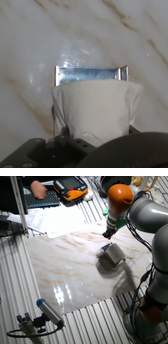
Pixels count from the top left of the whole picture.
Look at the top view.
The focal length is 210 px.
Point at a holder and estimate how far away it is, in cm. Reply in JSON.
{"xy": [91, 74], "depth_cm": 30.0}
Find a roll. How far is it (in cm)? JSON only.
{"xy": [94, 111], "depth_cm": 17.1}
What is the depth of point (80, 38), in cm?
31.3
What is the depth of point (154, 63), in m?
0.309
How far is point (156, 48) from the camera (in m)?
0.312
